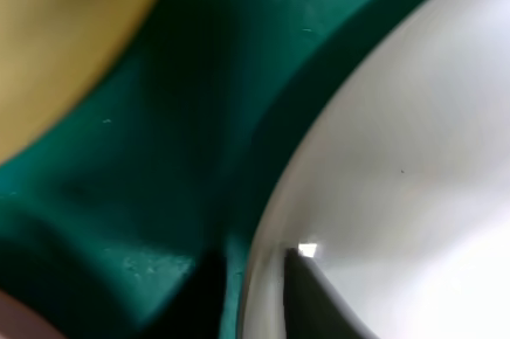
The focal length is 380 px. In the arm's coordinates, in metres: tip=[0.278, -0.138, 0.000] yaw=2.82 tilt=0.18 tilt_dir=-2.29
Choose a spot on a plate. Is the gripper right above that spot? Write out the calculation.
Plate: at (13, 9)
Where the gripper would land: (249, 259)
Offset right in the picture: about -0.049 m
Offset up in the picture: about 0.061 m
Picture right, in the arm's axes = (cos(yaw), sin(yaw)) = (cos(2.82), sin(2.82)) = (-0.949, 0.316)
Picture up, in the arm's axes = (-sin(yaw), cos(yaw)) = (-0.316, -0.949)
Move = offset right * picture right + offset up * picture up = -0.049 * (-0.949, 0.316) + 0.061 * (-0.316, -0.949) = (0.027, -0.073) m
Target = tip + move = (0.278, -0.138) + (0.027, -0.073) = (0.305, -0.211) m
Distance to move = sqrt(0.027^2 + (-0.073)^2) = 0.078 m
Lined up (within 0.02 m)? 0.078 >= 0.02, so no
